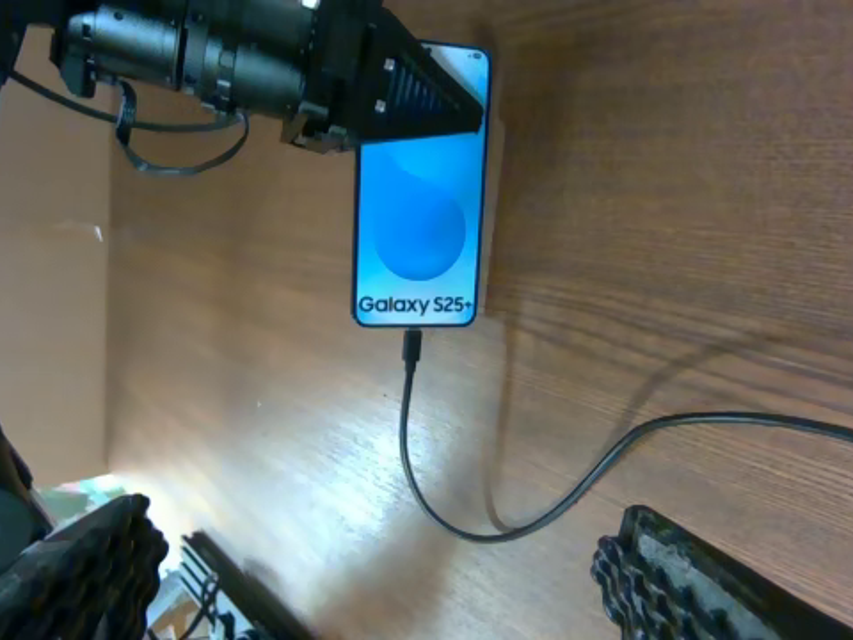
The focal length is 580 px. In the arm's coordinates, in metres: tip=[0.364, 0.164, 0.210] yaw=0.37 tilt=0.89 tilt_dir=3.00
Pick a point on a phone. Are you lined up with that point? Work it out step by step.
Phone: at (422, 176)
Where the gripper would land if lowered vertically: (767, 391)
Gap right in the picture: about -0.157 m
Gap up in the picture: about 0.106 m
Picture right, in the arm's axes = (cos(yaw), sin(yaw)) = (cos(0.37), sin(0.37)) = (0.932, 0.362)
Picture up, in the arm's axes = (-sin(yaw), cos(yaw)) = (-0.362, 0.932)
Move = gap right * picture right + gap up * picture up = -0.157 * (0.932, 0.362) + 0.106 * (-0.362, 0.932) = (-0.185, 0.042) m
Goal = tip + move = (0.364, 0.164) + (-0.185, 0.042) = (0.179, 0.206) m
Length of the move = sqrt((-0.185)^2 + 0.042^2) = 0.190 m
Lined up (within 0.02 m)? 0.190 >= 0.02, so no
